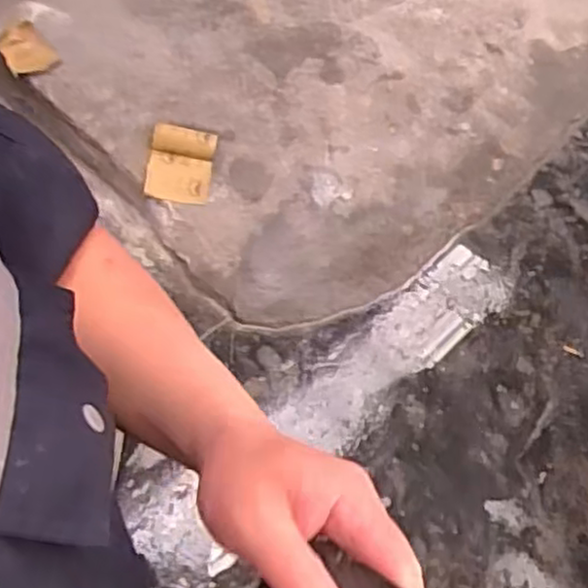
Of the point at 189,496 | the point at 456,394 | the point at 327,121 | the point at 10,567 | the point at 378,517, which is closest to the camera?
the point at 10,567

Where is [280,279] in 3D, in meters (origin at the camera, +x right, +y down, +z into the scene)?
(-0.030, -0.033, 1.621)

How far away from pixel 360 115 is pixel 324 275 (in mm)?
423

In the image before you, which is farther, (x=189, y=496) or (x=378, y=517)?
(x=189, y=496)

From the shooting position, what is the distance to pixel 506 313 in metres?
1.679

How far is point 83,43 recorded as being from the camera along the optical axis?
168.3 cm

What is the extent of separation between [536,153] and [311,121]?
2.063 feet

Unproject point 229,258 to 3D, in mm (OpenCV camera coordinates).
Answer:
(-143, -81, 1620)

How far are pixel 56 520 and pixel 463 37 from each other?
1907 millimetres

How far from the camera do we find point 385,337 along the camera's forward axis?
1.605 m

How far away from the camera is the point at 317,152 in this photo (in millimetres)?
1723

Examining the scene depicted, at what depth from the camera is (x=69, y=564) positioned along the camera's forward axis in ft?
1.010

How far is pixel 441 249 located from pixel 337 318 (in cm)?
31.9

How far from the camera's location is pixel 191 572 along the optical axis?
1349mm

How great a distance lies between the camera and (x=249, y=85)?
172.7 cm

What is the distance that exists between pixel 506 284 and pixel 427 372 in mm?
314

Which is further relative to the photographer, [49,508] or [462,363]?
[462,363]

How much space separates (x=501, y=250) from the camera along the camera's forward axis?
5.803ft

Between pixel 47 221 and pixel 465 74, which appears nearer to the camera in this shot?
pixel 47 221

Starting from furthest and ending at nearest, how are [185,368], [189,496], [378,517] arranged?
[189,496], [185,368], [378,517]

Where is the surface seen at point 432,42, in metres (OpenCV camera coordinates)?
(0.370, -0.675, 1.919)

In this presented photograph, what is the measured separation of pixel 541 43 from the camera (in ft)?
6.571

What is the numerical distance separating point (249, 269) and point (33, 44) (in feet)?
2.311
